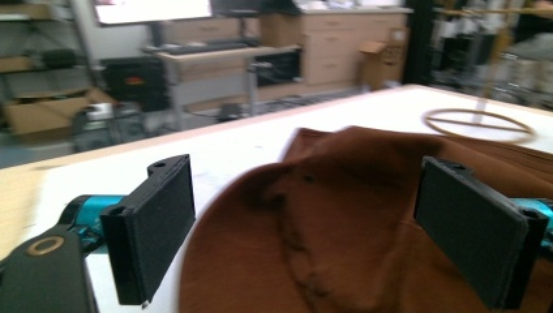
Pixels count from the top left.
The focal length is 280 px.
From where the picture was taken, the hat at <339, 228> is about 22 cm away.
Measured from the camera, the closer of the surface at <261, 34> and the surface at <301, 166> is the surface at <301, 166>.
As the crow flies, the surface at <261, 34> to the hat at <339, 228> is 169 cm.
Of the surface at <311, 159> and the surface at <278, 134>, the more remote from the camera is the surface at <278, 134>.
Checking the surface at <188, 288> against the surface at <74, 188>, the one with less depth is the surface at <188, 288>.
The camera depth at the surface at <50, 26> is 248 cm.
The real-world distance between the surface at <278, 134> and the surface at <188, 288> is approximately 37 cm.
